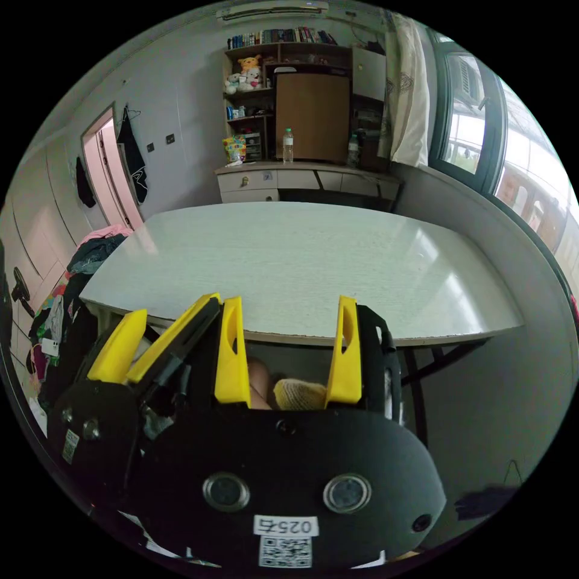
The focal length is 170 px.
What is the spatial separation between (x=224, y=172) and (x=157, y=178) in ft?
4.045

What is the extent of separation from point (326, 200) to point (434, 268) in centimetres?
111.2

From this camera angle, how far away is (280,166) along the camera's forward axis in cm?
100.1

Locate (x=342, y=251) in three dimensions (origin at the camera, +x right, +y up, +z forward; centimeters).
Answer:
(10.9, 8.8, 33.8)

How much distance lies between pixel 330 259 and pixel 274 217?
8.67 inches

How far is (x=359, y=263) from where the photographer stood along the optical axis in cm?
31.6

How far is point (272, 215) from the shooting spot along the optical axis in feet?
1.463

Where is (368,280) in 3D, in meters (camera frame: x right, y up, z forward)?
(0.139, 0.024, 0.286)

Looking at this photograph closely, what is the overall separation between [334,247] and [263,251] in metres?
0.151

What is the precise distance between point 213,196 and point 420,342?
2.131 meters

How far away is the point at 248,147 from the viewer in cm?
116.0

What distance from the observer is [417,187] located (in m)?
0.838

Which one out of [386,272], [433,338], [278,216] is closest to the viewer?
[433,338]

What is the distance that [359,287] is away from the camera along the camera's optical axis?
27.6cm

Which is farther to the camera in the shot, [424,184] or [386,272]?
[424,184]

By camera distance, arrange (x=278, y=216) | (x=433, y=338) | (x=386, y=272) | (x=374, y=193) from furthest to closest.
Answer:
1. (x=374, y=193)
2. (x=278, y=216)
3. (x=386, y=272)
4. (x=433, y=338)

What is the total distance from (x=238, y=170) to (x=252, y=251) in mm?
1090

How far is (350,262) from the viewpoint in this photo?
0.317 meters

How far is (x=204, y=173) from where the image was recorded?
141.5cm

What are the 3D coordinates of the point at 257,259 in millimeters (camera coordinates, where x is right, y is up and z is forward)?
(-65, 69, 326)

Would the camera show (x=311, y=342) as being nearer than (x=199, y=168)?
Yes

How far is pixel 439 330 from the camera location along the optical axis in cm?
21.5

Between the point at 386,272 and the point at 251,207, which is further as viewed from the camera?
the point at 251,207
